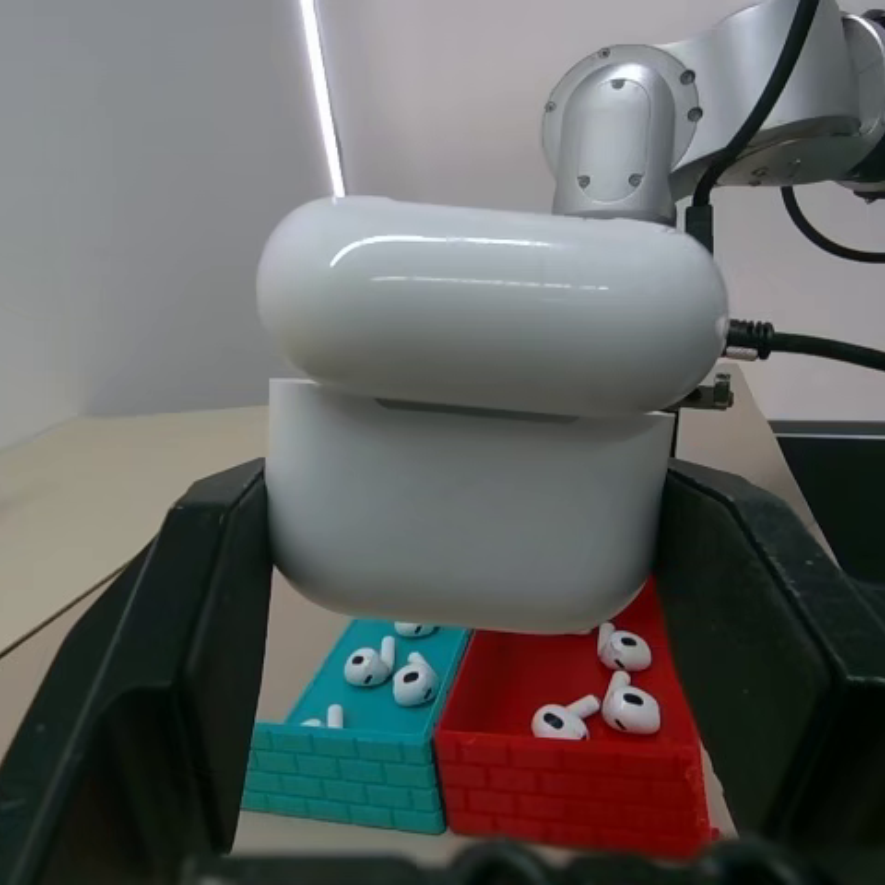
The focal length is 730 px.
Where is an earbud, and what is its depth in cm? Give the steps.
Location: (622, 649)
Edge pixels: (598, 640), (650, 664)
Apparent span = √((650 − 598)² + (664 − 640)²) = 57 px
Real span ≈ 2.0 cm
Depth = focal length × real span ÷ apparent span = 730 × 2.0 ÷ 57 = 25.6 cm
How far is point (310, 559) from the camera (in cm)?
9.2
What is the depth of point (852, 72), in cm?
25.3
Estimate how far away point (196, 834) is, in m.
0.068
